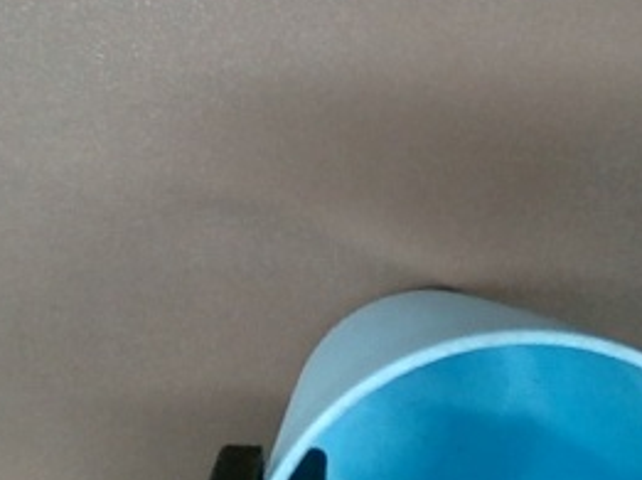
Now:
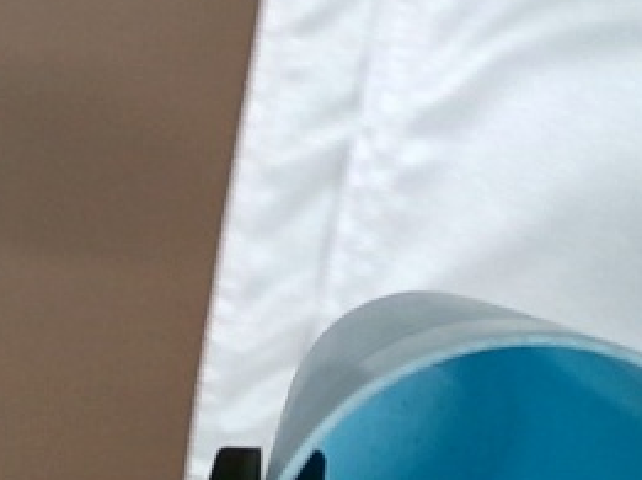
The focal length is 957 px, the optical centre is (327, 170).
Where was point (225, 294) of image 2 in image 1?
out of view
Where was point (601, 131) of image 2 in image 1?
out of view
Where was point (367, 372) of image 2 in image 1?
moved
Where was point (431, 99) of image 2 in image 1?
out of view
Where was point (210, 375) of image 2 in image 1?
out of view
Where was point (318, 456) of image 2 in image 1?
on the gripper
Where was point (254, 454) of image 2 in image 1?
on the gripper
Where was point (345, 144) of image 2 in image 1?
out of view
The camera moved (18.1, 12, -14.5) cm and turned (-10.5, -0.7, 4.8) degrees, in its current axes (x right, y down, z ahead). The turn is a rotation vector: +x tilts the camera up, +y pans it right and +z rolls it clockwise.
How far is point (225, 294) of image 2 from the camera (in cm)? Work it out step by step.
Same point in image 1: out of view, so can't triangulate
Estimated depth ~ 39.5 cm
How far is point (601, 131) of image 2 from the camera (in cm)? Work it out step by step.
Same point in image 1: out of view, so can't triangulate
Estimated depth ~ 37.0 cm
